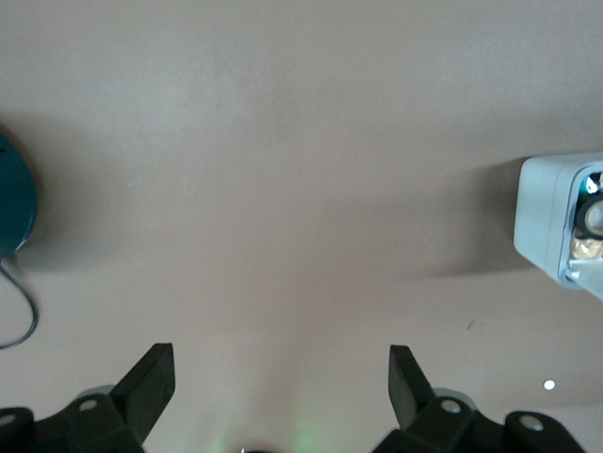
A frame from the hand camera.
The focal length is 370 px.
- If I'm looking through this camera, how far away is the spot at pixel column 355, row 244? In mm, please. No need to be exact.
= 551
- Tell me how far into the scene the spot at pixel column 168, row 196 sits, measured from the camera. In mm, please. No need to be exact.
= 537
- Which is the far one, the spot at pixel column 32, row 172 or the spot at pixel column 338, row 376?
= spot at pixel column 338, row 376
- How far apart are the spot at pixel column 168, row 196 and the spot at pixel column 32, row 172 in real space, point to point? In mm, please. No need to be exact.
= 203
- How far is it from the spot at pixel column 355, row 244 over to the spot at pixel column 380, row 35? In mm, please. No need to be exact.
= 285
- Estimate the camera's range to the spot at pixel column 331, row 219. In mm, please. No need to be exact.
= 540
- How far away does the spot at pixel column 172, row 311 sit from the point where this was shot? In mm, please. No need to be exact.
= 598
